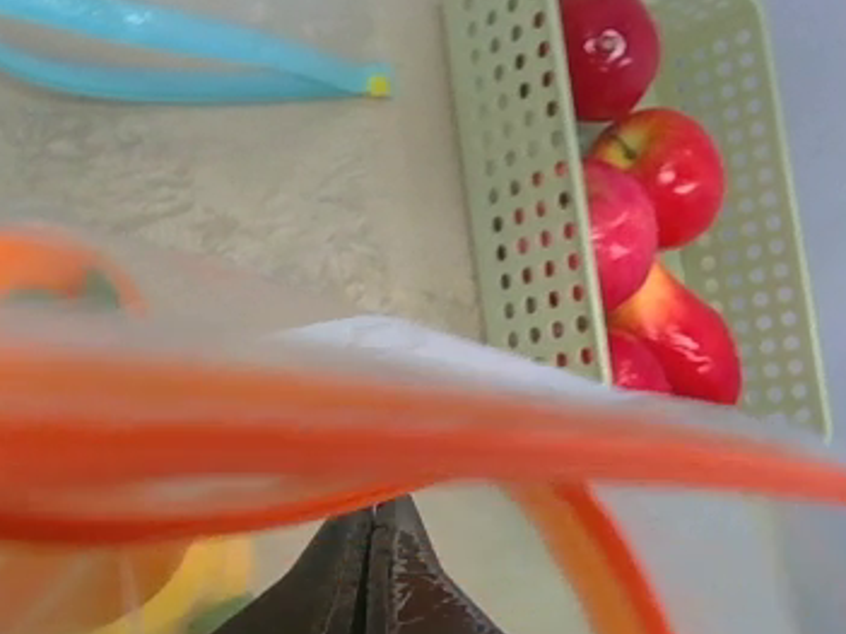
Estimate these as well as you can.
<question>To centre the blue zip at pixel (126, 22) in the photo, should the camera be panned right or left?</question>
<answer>left</answer>
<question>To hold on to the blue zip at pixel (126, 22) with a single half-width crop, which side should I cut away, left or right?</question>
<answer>right</answer>
